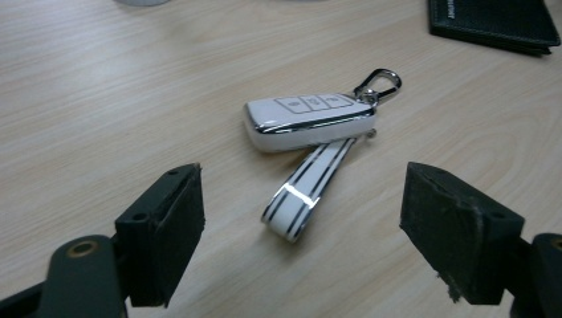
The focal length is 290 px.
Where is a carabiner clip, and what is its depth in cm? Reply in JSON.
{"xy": [362, 92], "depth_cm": 19.1}
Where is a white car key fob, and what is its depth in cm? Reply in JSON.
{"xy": [296, 122], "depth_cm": 14.0}
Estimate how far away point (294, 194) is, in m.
0.124
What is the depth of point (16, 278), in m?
0.112
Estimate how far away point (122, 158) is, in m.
0.147
